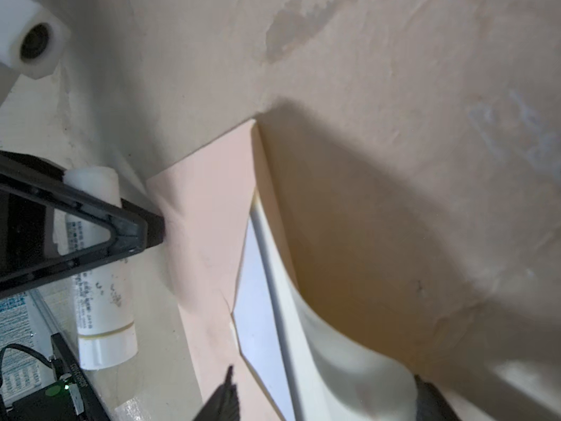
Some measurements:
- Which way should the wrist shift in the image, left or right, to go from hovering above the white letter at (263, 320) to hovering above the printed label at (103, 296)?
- left
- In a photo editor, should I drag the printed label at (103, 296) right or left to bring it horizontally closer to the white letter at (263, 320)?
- right
